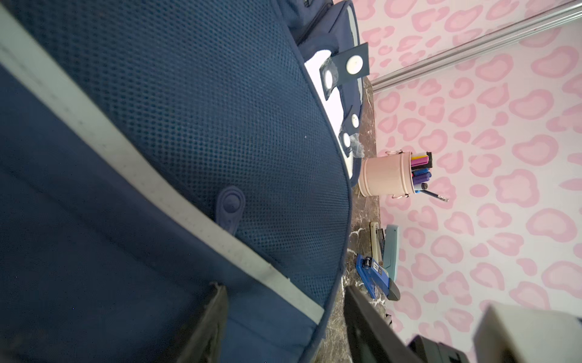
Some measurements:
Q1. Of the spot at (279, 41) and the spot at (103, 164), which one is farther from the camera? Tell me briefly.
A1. It's the spot at (279, 41).

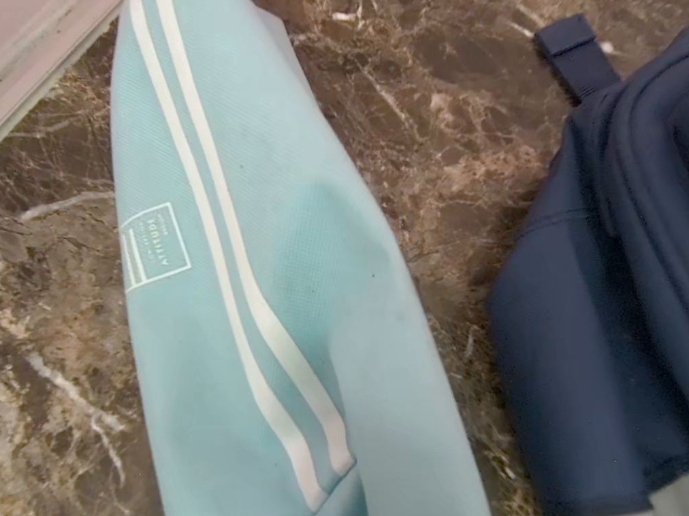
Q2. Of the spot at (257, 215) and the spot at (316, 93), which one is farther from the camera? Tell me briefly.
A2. It's the spot at (316, 93).

